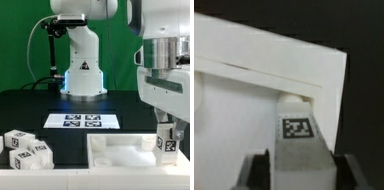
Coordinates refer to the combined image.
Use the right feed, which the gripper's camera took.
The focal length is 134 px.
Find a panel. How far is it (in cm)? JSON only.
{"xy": [253, 76], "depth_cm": 12.3}
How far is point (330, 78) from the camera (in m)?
0.13
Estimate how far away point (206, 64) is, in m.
0.12
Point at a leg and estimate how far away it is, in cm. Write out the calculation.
Location: (299, 140)
Opposite edges: (275, 142), (324, 142)
Size in the image = 324 - 275 = 49 px
True size ~ 2.7 cm
Depth = focal length * true size / size in the image = 134 * 2.7 / 49 = 7.4 cm
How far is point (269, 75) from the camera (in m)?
0.12
